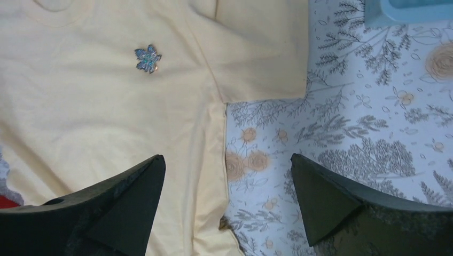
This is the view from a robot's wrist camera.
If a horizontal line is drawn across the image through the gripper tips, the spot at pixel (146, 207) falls below it.
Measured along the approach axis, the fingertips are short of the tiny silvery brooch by 219 mm.
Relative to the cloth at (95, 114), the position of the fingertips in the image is lower.
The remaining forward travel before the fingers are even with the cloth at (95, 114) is 185 mm.
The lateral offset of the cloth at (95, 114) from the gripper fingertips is 223 mm left.
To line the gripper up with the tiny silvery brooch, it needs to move 117 mm left.
